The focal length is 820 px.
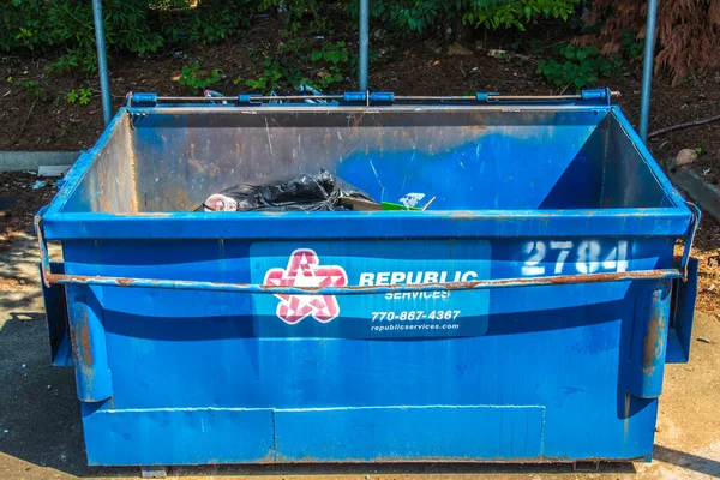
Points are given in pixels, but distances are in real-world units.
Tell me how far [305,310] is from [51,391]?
6.21 feet

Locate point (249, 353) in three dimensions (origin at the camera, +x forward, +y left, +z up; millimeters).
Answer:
(3131, 421, -430)

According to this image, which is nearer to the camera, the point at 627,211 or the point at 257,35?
the point at 627,211

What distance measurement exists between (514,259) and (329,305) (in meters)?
0.70

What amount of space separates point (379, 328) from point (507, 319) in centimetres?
48

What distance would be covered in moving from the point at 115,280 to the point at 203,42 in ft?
21.1

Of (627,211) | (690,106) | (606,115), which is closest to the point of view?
(627,211)

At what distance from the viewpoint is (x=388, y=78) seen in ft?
26.4

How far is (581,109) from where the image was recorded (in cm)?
430

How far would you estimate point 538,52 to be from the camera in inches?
319

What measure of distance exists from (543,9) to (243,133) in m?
3.89

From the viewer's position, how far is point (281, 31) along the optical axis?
8797 mm

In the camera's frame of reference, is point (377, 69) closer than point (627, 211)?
No

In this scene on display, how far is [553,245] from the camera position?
9.82 ft

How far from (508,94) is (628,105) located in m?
1.07

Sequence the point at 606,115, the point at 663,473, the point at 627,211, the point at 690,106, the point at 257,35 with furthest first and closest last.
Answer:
the point at 257,35
the point at 690,106
the point at 606,115
the point at 663,473
the point at 627,211

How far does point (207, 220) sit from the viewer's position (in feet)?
9.52

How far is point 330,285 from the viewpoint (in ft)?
9.98

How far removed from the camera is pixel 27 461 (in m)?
3.66

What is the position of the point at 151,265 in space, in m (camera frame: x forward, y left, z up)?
(3.00, 0.76, -0.09)

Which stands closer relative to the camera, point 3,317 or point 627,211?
point 627,211

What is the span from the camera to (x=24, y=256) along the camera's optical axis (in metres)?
5.80

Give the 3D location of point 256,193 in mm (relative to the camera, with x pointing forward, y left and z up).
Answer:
(4273, 538, 239)
